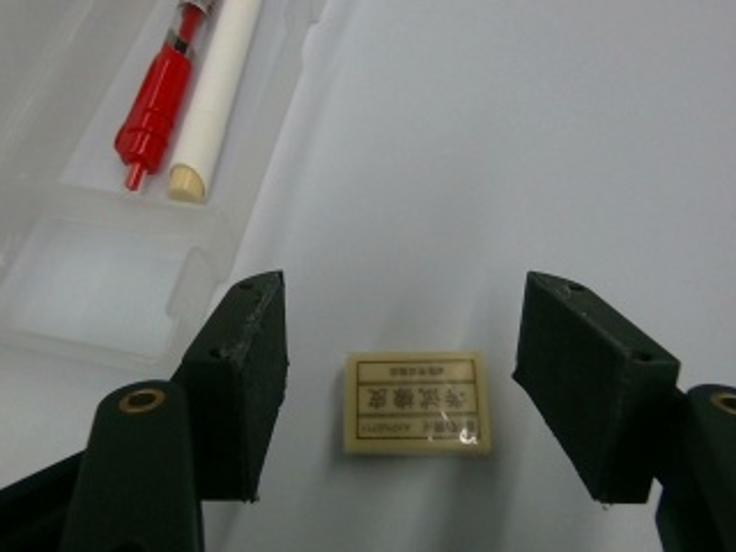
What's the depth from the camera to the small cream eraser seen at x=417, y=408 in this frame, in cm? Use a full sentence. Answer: The small cream eraser seen at x=417, y=408 appears at a camera distance of 11.5 cm.
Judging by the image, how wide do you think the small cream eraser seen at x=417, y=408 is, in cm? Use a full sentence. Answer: The width of the small cream eraser seen at x=417, y=408 is 2.2 cm.
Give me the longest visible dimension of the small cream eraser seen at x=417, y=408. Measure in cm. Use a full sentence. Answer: The span of the small cream eraser seen at x=417, y=408 along its longest direction is 3.3 cm.
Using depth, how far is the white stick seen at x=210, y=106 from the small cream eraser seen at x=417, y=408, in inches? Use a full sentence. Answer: The white stick seen at x=210, y=106 and the small cream eraser seen at x=417, y=408 are 4.4 in apart.
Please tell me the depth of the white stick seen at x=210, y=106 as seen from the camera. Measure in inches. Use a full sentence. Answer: The white stick seen at x=210, y=106 sits 6.1 in from the camera.
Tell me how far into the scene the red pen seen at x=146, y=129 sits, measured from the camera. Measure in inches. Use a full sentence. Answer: The red pen seen at x=146, y=129 appears at a camera distance of 6.1 in.
